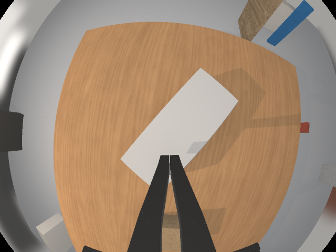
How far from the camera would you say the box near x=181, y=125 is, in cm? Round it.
15 cm from the camera.
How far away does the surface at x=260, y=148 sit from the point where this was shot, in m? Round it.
Roughly 0.20 m from the viewpoint.
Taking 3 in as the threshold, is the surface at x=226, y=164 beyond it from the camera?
yes
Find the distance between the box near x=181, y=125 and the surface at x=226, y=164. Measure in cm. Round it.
About 13 cm apart.
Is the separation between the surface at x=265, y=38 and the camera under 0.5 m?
no
